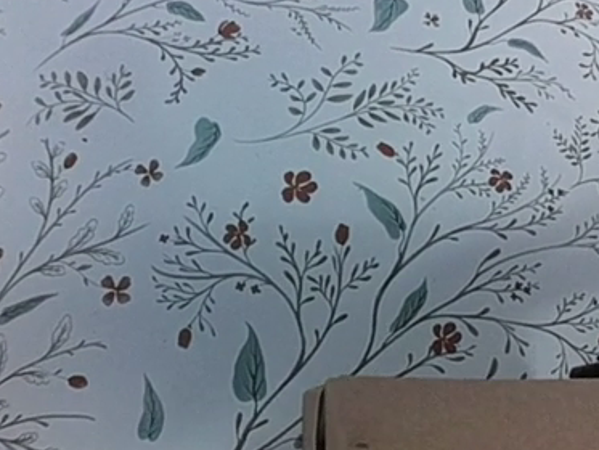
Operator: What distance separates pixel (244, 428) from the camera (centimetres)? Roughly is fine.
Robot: 21 centimetres.
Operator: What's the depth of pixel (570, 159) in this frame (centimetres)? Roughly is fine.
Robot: 28 centimetres.
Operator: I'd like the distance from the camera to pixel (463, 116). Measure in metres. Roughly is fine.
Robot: 0.28 metres.
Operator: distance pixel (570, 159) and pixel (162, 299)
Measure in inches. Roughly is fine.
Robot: 9 inches.
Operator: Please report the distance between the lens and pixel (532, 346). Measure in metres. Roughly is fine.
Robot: 0.24 metres.
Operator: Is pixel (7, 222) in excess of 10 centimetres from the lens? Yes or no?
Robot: Yes.
